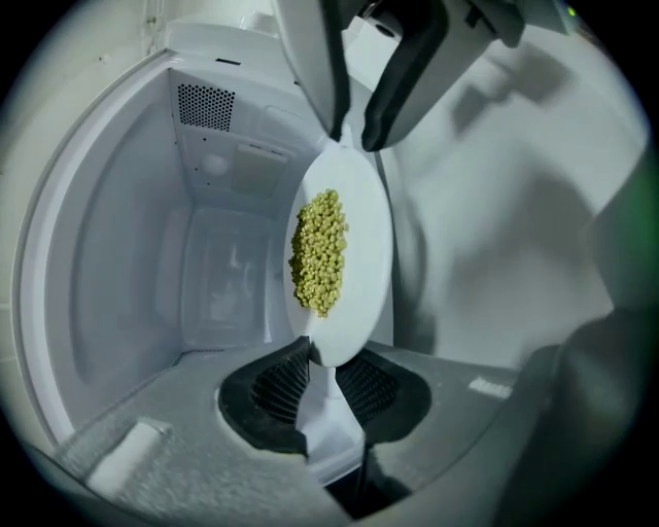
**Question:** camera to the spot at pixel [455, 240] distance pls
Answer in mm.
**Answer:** Looks like 99 mm.

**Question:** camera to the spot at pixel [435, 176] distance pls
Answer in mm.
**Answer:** Looks like 111 mm.

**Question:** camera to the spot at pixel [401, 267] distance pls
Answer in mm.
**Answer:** Looks like 143 mm.

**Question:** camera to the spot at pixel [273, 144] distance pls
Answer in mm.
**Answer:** Looks like 142 mm.

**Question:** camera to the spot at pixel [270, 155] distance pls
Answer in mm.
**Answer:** Looks like 155 mm.

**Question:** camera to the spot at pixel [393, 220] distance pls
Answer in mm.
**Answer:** Looks like 152 mm.

